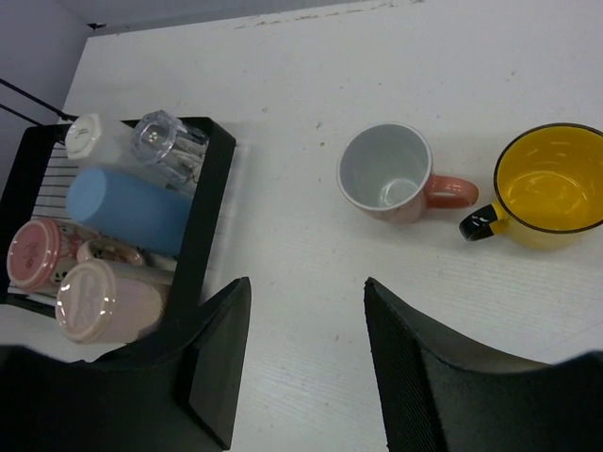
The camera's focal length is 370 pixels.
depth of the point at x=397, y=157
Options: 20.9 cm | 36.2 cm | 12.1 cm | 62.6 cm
36.2 cm
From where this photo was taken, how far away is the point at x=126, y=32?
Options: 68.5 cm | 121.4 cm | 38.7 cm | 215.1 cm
68.5 cm
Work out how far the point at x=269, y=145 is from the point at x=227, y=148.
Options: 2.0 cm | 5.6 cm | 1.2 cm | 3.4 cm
5.6 cm
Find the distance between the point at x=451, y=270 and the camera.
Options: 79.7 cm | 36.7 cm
36.7 cm
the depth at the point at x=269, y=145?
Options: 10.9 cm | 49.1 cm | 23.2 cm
49.1 cm
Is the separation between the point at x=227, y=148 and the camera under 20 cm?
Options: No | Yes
No
